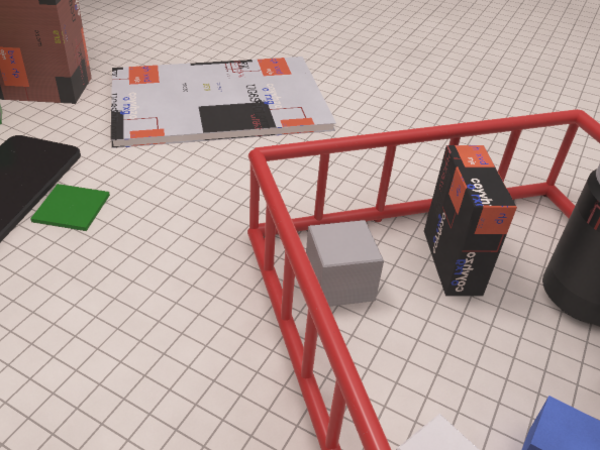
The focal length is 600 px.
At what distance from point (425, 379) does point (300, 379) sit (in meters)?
0.082

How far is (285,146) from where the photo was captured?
431mm

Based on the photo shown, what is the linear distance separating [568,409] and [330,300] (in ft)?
0.518

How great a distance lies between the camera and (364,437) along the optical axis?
0.268m

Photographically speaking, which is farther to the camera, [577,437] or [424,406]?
[424,406]

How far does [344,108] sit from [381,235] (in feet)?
0.660

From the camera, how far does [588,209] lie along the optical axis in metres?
0.396

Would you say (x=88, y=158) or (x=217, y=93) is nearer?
(x=88, y=158)

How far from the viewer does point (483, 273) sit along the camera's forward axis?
0.434 meters

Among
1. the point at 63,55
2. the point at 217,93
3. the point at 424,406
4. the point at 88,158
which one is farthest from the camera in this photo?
the point at 217,93

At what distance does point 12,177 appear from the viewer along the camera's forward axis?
508 millimetres

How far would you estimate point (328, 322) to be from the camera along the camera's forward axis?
1.023ft

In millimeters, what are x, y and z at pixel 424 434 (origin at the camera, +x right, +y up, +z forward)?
(65, -110, 325)

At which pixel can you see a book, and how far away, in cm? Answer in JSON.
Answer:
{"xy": [215, 102], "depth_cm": 62.0}

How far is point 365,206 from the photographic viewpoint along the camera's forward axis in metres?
0.521

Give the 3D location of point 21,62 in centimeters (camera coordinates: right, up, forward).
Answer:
(-28.0, 16.5, 59.0)

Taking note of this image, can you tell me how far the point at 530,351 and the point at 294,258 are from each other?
7.20 inches

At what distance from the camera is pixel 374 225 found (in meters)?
0.503

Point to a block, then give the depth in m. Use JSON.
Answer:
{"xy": [344, 261], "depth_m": 0.408}
